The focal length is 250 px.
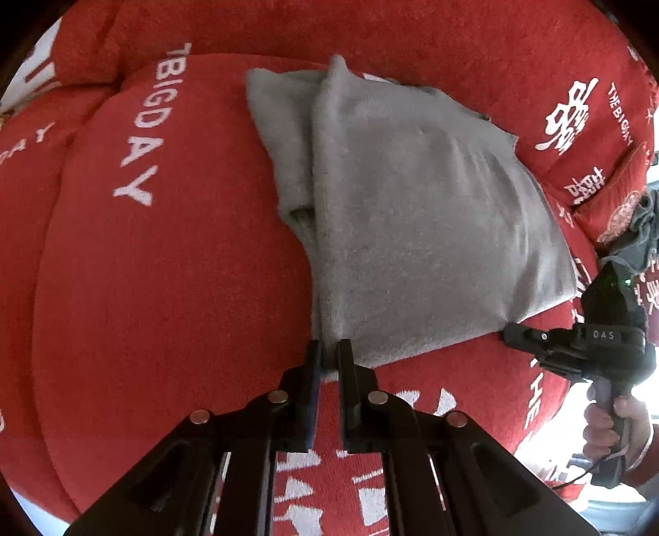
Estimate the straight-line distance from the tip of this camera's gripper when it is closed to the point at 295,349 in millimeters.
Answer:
19

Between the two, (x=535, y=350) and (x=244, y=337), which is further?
(x=535, y=350)

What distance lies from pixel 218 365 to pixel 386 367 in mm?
97

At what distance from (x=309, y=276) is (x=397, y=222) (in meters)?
0.07

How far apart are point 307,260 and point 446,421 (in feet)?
0.36

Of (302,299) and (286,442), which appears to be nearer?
(286,442)

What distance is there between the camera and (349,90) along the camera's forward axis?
181mm

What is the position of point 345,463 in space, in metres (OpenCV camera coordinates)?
(0.009, 0.111, 0.125)

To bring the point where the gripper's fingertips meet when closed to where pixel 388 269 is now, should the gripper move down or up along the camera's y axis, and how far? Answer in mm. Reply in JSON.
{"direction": "up", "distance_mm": 42}

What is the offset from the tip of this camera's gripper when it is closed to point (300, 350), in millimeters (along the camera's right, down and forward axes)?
(-16, 3, 2)

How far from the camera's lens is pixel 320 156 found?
0.14 metres

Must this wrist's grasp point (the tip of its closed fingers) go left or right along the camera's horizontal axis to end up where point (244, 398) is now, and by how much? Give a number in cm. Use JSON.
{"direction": "left", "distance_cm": 4.5}

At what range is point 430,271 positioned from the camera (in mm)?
162

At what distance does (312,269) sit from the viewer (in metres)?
0.14

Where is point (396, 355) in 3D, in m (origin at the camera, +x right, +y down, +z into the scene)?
(0.039, 0.044, 0.143)

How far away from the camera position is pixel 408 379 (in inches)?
5.90

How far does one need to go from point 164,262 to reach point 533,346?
0.935 feet

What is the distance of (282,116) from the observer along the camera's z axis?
0.15 metres

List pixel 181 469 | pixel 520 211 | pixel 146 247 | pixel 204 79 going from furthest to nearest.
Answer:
pixel 520 211 → pixel 204 79 → pixel 146 247 → pixel 181 469

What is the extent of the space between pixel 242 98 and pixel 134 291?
169mm

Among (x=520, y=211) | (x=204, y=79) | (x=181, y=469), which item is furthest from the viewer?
(x=520, y=211)

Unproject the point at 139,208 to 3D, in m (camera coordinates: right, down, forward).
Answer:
(-0.119, -0.045, 0.121)

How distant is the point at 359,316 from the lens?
0.14m

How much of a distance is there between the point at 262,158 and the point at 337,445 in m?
0.19

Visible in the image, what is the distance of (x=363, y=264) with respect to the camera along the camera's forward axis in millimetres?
145

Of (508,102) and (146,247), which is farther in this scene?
(508,102)

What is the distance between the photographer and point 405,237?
0.16 m
